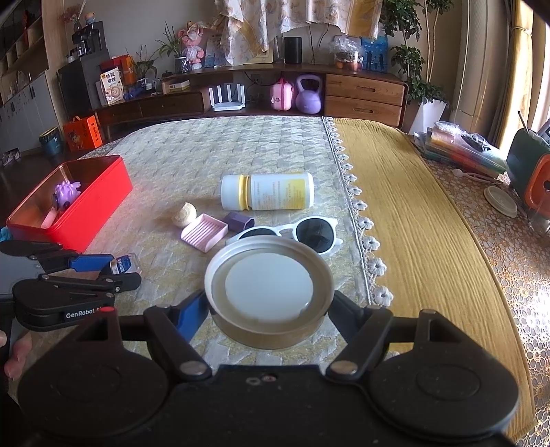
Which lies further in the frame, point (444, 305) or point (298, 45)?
point (298, 45)

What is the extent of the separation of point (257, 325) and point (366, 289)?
6.03 inches

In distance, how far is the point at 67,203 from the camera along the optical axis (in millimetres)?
319

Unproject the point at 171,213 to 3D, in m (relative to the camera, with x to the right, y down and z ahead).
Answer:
(-0.134, -0.030, 0.331)

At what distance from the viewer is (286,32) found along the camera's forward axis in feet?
4.531

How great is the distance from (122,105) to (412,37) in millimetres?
2252

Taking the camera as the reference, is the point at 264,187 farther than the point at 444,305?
Yes

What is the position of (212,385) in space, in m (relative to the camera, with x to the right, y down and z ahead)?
(-0.013, 0.034, 0.050)

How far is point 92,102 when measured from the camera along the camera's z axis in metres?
1.687

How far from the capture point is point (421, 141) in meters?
0.479

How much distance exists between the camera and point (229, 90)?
1.668 meters

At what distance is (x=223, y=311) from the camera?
0.398 ft

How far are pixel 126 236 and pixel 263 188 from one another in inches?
7.46

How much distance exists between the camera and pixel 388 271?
0.809 ft

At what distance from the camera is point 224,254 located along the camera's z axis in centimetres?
14.5

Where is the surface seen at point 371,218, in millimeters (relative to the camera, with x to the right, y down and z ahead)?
(128, -21, 307)

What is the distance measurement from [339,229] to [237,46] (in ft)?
5.888

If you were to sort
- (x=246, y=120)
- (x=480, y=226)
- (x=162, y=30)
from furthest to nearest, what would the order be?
(x=162, y=30) → (x=246, y=120) → (x=480, y=226)

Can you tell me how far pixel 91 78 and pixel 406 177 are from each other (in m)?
2.558

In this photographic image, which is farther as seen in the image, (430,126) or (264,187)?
(430,126)

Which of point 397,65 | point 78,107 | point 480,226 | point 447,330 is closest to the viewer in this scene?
point 447,330

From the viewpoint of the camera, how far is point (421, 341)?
63 millimetres

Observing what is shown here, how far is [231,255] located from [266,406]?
10.7cm
